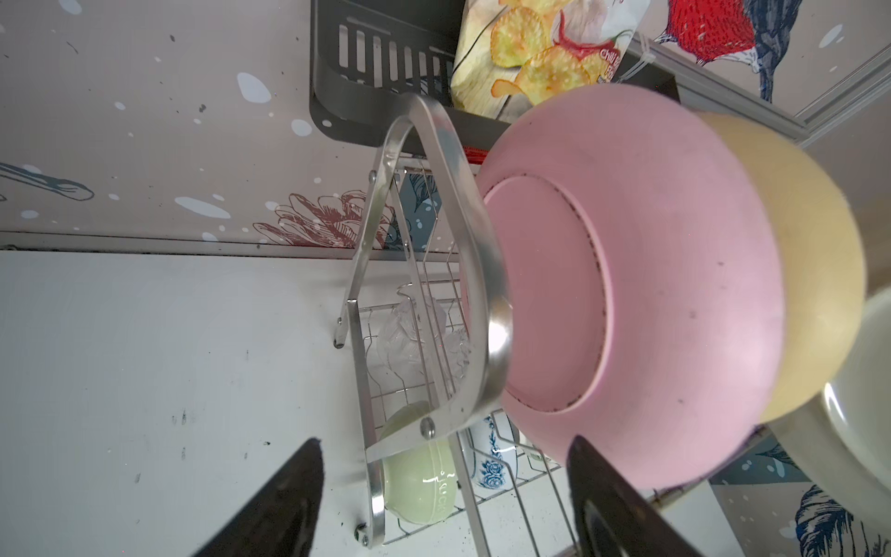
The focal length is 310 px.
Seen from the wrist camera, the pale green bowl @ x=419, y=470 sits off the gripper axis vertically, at 214 millimetres down.
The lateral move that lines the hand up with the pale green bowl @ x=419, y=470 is 22 millimetres left.
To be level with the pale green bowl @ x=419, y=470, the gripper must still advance 132 millimetres.
